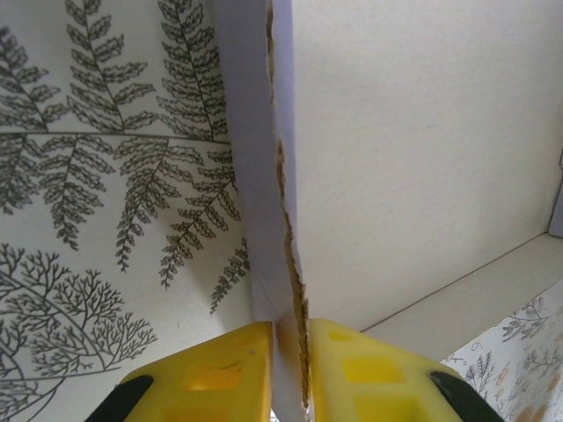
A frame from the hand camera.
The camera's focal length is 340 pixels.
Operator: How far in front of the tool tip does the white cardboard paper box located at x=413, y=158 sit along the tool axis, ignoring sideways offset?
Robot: 5.6 centimetres.
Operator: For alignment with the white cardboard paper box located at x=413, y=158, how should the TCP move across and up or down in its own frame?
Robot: Right 4.7 centimetres, then up 3.3 centimetres.
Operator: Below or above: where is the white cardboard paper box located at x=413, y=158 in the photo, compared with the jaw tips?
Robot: Above.
